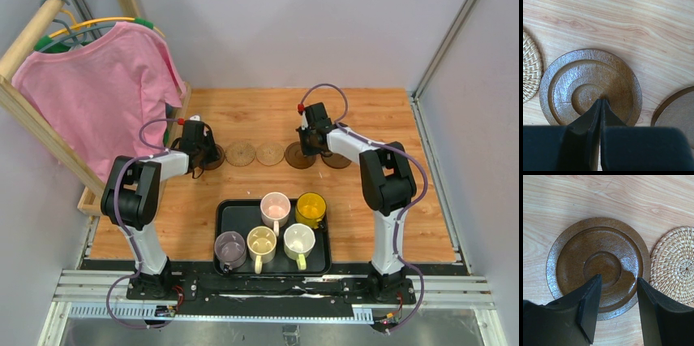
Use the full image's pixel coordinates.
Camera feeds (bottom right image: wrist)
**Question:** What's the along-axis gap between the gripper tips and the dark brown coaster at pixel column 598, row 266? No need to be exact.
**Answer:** 1 cm.

